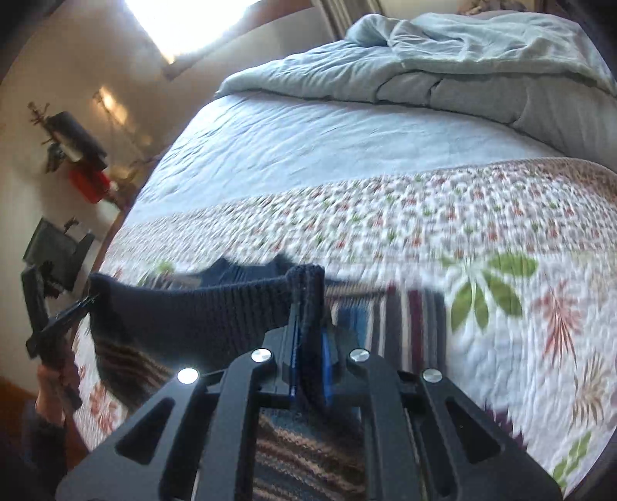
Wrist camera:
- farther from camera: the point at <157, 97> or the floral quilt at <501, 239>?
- The point at <157, 97>.
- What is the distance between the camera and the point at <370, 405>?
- About 5.5 centimetres.
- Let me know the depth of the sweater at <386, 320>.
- About 22.4 centimetres.
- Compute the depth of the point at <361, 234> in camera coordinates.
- About 31.0 centimetres.
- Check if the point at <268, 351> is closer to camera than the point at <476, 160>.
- Yep.
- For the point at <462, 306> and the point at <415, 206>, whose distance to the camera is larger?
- The point at <415, 206>.
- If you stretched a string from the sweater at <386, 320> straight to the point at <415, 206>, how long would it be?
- About 16.4 centimetres.
